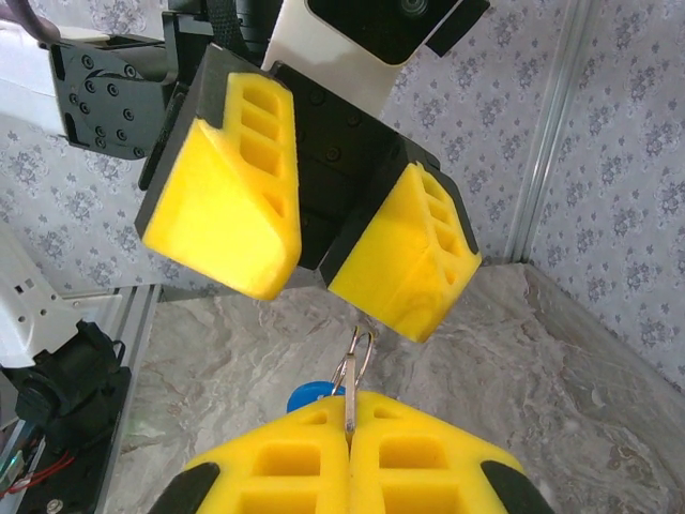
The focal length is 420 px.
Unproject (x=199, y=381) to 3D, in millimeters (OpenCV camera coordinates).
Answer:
(-196, 169, 566)

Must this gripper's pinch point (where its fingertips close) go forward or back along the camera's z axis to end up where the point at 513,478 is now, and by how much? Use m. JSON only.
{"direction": "back", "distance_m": 0.035}

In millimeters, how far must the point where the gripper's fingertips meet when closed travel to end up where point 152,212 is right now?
65

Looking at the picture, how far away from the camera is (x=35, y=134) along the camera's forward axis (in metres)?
0.598

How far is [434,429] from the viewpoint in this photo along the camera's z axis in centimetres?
7.2

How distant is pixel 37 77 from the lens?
224 mm

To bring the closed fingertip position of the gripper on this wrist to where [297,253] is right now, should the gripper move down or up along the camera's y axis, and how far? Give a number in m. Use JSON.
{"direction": "up", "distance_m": 0.036}

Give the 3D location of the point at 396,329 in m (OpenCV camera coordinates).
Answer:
(0.015, 0.021, 0.123)

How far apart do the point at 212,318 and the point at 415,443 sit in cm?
65.4

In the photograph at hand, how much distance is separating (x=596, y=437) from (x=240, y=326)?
0.512 meters

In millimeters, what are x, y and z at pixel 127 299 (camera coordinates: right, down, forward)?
(-375, 72, 721)

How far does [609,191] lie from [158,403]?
0.748 meters

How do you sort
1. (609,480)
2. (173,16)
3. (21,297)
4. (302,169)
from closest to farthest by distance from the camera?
1. (302,169)
2. (173,16)
3. (21,297)
4. (609,480)

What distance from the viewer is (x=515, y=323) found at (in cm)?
68.9

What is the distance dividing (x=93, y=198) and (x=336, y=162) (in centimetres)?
64.2

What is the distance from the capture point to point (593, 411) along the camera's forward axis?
0.537m

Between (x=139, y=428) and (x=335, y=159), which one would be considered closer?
(x=335, y=159)

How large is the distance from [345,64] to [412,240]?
0.069m

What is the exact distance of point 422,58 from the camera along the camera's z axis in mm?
669

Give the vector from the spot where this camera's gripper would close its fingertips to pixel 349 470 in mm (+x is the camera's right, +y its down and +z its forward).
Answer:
(0, -4, -32)

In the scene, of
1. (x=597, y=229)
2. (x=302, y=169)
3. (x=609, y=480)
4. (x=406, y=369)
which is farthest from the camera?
(x=597, y=229)

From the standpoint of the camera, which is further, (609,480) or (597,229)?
(597,229)

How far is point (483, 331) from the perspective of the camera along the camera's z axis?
0.671 meters

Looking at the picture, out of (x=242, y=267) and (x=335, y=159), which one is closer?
(x=242, y=267)

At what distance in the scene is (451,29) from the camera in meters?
0.145

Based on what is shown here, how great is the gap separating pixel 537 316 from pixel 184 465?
1.900 feet

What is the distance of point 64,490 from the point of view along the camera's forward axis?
1.395 ft
